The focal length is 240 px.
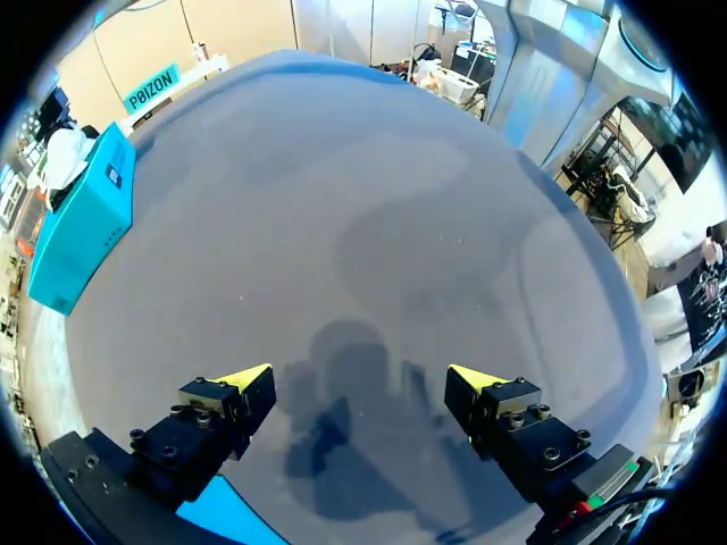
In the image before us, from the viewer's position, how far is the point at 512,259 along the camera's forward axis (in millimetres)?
243

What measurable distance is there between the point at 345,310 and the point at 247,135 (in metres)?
0.35

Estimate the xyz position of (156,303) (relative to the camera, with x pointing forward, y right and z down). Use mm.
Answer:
(220, -259, 33)

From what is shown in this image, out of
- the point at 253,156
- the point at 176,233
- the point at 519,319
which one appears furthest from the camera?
the point at 253,156

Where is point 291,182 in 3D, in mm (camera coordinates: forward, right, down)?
(282, -90, -123)

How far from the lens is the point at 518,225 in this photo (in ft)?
0.86

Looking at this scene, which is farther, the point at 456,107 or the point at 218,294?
the point at 456,107

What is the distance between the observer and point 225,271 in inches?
9.29

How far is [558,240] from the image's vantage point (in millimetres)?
255

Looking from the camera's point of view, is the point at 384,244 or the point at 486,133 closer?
the point at 384,244

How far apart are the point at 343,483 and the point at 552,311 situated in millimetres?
292

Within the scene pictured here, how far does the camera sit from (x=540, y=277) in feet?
0.77

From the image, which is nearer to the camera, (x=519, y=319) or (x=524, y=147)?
(x=519, y=319)

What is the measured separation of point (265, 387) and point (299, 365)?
0.11m

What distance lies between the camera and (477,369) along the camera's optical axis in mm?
199

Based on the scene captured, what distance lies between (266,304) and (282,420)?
0.372 feet

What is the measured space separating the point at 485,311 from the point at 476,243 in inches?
3.11

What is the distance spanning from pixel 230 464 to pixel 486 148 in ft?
1.82

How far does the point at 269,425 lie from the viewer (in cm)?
18.0

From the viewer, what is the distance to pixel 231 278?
0.766ft

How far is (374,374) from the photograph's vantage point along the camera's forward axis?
0.658 feet

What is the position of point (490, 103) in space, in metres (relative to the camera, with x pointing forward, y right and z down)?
(0.568, 0.438, -0.593)

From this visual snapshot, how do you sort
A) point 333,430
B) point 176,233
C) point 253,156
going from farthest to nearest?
point 253,156 → point 176,233 → point 333,430
